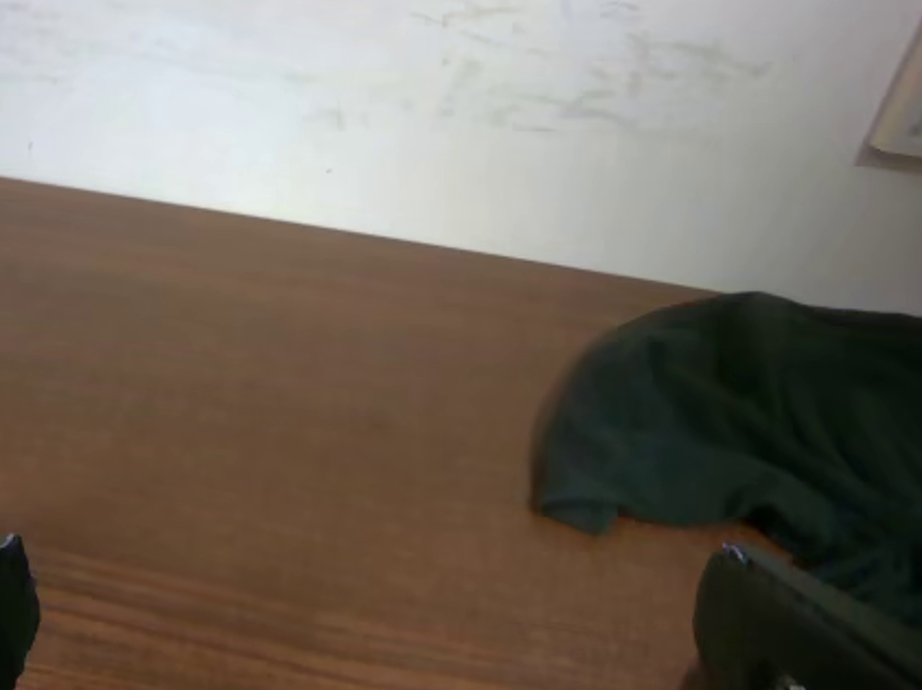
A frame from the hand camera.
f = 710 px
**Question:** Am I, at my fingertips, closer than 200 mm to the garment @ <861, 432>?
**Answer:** No

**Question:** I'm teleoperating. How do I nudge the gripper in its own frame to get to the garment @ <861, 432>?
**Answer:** Right: 291 mm; down: 166 mm; forward: 280 mm

